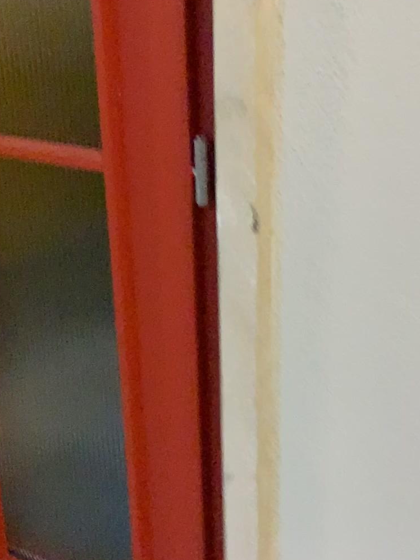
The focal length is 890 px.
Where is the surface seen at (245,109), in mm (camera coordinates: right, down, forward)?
(41, -199, 1049)

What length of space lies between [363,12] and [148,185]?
435 millimetres

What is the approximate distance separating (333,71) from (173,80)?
0.89ft

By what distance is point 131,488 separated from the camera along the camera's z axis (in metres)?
1.51

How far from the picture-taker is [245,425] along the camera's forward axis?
120cm

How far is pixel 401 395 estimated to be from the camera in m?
1.09

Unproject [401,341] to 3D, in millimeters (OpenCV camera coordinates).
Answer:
(227, 73, 1064)

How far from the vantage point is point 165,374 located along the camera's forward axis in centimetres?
140

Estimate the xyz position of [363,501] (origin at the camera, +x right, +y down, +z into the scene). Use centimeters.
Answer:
(20, 29, 118)

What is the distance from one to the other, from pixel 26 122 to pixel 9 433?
3.86 ft

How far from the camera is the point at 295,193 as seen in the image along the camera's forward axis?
1.08 m

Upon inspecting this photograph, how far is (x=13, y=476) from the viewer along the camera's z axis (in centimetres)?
238

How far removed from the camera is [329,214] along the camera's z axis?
3.50 feet

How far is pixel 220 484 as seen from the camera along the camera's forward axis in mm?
1392

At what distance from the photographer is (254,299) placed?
1.13 meters
